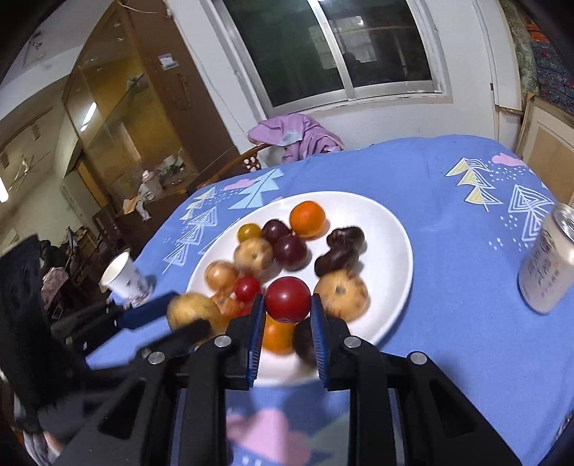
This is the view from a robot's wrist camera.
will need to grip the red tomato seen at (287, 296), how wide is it 2.6 centimetres
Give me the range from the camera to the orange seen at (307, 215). 26.7 centimetres
